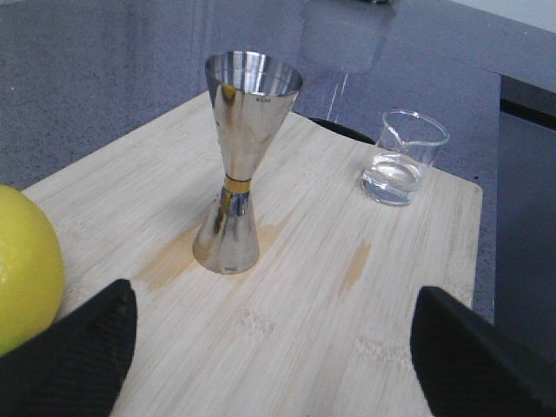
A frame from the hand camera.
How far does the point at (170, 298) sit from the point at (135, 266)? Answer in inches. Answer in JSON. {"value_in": 1.2}
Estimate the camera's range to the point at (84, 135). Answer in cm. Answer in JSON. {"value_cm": 36.4}
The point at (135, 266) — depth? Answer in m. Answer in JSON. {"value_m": 0.241}
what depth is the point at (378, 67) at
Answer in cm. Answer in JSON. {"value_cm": 66.3}
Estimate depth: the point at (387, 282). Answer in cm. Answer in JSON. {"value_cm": 27.0}
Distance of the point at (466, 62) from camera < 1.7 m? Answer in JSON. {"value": true}
